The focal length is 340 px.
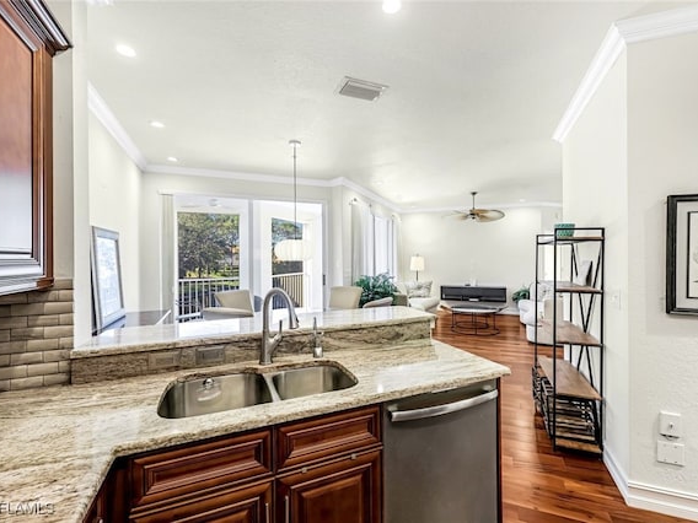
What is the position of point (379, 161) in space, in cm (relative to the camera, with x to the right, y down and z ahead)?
(41, -133, 451)

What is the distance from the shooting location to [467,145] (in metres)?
3.83

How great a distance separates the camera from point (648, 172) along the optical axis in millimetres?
1857

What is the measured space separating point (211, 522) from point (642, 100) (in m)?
2.83

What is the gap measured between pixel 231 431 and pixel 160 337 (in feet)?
2.80

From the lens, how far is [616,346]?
207 centimetres

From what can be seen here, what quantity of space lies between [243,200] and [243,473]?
4570 mm

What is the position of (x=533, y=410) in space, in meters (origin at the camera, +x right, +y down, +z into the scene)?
(1.68, 1.35, 3.03)

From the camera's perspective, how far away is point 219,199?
511cm

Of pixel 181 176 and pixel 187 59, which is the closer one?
pixel 187 59

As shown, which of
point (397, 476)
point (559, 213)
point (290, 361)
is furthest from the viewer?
point (559, 213)

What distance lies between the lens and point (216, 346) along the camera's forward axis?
5.64ft

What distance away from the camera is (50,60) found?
140 cm

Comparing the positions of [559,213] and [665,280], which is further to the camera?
[559,213]

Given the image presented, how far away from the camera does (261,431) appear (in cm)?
118

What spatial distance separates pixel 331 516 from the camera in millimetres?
1276

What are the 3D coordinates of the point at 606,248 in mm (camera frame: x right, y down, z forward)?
(1731, -87, 2225)

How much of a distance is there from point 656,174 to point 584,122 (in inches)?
40.3

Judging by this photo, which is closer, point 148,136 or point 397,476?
point 397,476

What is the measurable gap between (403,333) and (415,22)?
1.75 meters

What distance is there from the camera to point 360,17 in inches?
71.0

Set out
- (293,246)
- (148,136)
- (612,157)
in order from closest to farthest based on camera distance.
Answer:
(612,157)
(148,136)
(293,246)

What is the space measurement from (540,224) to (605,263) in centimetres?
623
